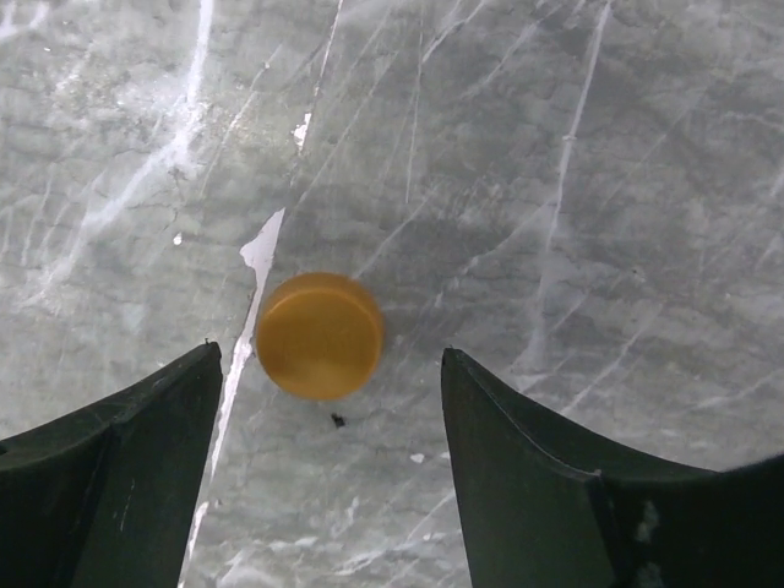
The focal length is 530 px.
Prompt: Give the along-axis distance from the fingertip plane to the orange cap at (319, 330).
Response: Approx. 0.5 inches.

